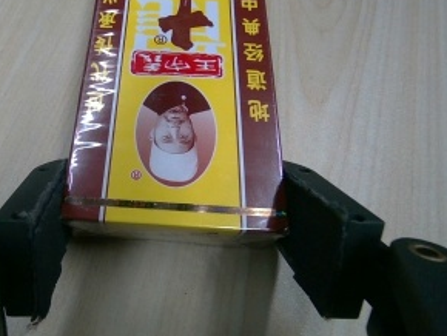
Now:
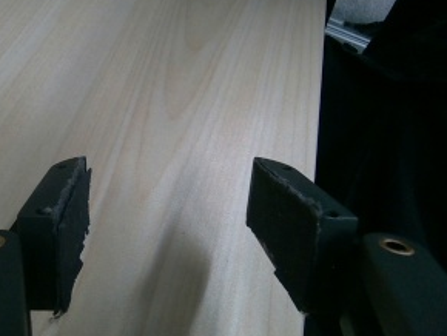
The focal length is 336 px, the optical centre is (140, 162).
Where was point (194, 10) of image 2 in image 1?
[306, 43]
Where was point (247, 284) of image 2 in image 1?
out of view
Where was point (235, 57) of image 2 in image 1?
[374, 106]
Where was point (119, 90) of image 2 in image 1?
hidden
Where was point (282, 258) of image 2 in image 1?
on the gripper
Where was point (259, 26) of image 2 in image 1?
[399, 52]
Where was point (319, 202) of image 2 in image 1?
on the gripper
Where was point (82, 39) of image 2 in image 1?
hidden
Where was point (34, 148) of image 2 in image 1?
[136, 285]
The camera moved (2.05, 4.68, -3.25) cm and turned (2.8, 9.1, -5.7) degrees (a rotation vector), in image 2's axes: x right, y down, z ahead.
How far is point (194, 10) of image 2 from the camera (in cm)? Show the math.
Same point in image 1: (306, 43)
Lens distortion: small
Without the rotation = (306, 43) rotated by (-2.8, -9.1, 5.7) degrees = (251, 81)
Disparity in y = 81 - 10 = 71 px
Pixels from centre = 81 - 162 = -81 px
Depth = (focal length × move down - pixels from centre × move ahead) / disparity = (336 × 4.68 - (-81) × (-3.25)) / 71 = (1572.48 - 263.25) / 71 = 1309.23 / 71 = 18.4 cm
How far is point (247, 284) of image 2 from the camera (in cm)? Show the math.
Same point in image 1: out of view, so can't triangulate
Depth by eye ≈ 12.3 cm
